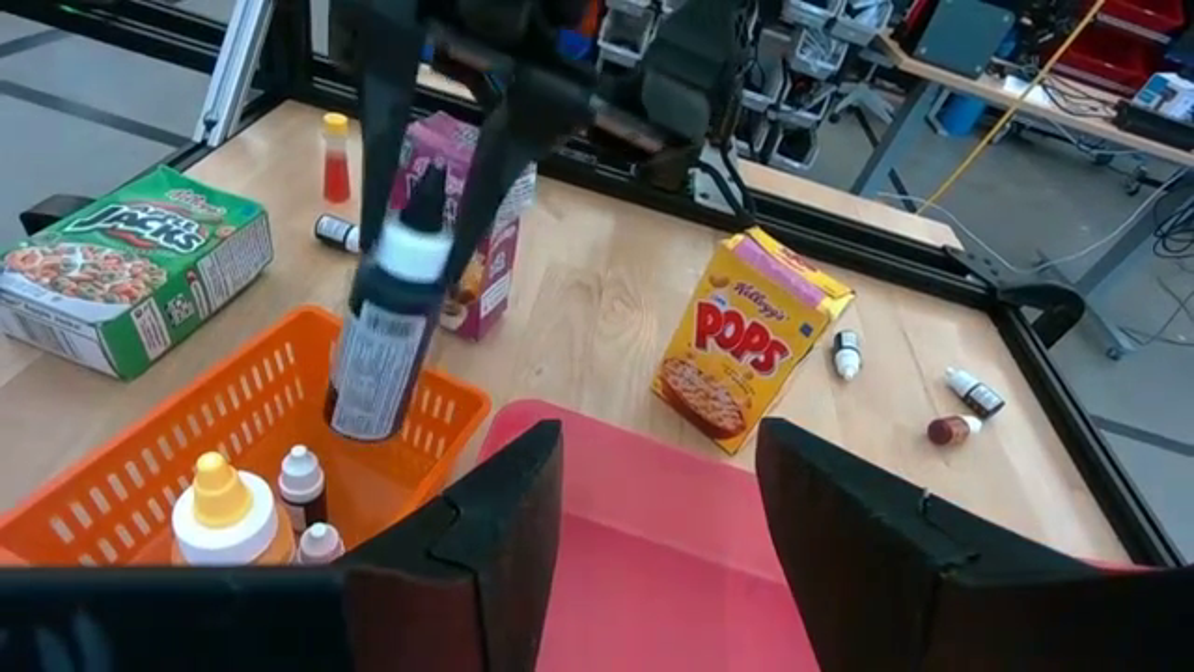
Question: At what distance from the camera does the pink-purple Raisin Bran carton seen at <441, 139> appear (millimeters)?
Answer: 332 millimeters.

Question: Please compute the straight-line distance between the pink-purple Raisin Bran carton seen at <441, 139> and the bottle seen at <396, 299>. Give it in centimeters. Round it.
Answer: 15 centimeters.

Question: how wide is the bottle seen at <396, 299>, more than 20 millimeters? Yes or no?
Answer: Yes.

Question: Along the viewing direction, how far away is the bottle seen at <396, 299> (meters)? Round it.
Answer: 0.22 meters.

